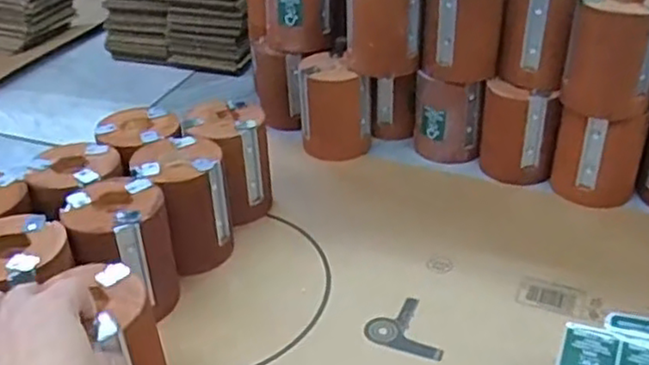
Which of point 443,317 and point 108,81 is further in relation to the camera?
point 108,81

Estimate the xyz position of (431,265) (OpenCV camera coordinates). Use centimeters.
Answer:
(9.6, 7.4, 61.4)

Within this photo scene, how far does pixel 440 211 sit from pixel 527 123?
12.3cm

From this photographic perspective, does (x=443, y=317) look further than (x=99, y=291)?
Yes

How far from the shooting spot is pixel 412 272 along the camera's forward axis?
1.990 feet

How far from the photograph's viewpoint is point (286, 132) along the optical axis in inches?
32.12

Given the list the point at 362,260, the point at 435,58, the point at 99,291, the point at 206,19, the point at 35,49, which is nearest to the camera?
the point at 99,291

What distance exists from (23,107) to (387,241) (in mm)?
563

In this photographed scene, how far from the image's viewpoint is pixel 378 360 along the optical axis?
20.51 inches

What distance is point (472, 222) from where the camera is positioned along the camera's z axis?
0.69 metres

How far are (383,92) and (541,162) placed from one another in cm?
19.3

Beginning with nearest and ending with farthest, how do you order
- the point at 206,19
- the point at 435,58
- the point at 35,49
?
the point at 435,58, the point at 206,19, the point at 35,49

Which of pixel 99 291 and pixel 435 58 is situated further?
pixel 435 58

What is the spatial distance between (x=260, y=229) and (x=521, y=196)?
27.0 cm

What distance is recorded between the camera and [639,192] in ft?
2.22

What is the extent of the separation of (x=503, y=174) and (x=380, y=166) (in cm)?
13.2

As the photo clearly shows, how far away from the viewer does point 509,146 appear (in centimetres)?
69.9

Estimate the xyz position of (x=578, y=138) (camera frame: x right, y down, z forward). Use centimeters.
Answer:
(24.2, -4.2, 65.3)

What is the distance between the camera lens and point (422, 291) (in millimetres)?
583

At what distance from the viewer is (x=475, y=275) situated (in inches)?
23.65

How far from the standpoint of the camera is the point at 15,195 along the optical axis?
0.56m

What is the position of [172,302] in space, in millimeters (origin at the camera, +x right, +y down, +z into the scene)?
(-127, 100, 573)

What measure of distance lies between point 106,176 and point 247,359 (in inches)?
7.84
